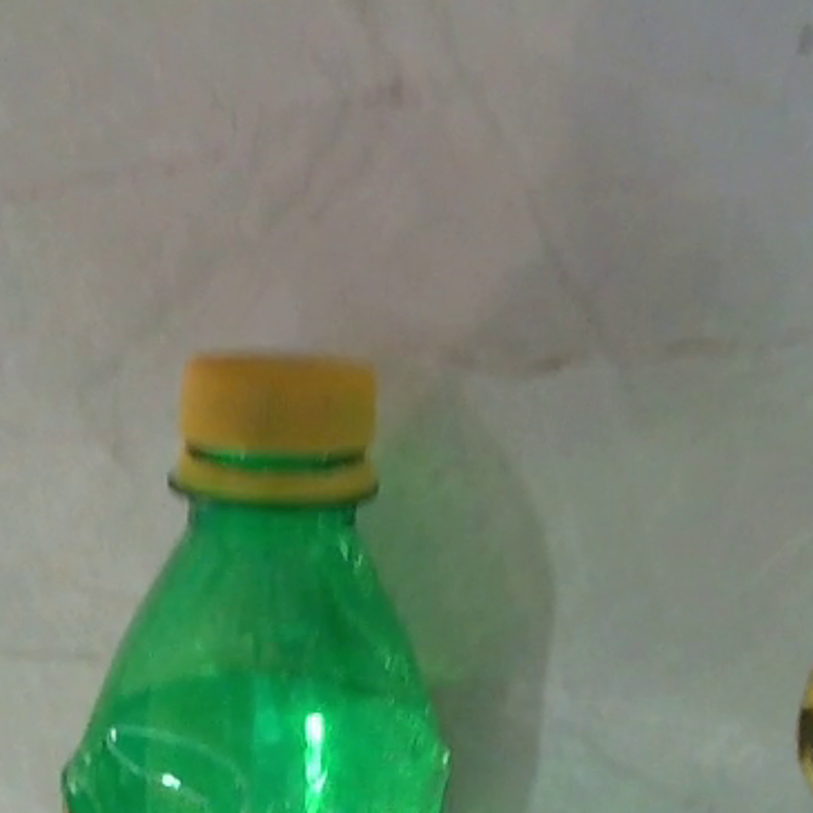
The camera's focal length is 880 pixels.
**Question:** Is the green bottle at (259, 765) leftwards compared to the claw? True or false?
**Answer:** true

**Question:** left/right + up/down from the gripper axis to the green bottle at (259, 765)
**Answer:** The gripper should go 1.3 cm left and 2.3 cm down.

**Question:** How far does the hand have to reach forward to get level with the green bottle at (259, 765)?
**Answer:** 1.2 cm more.

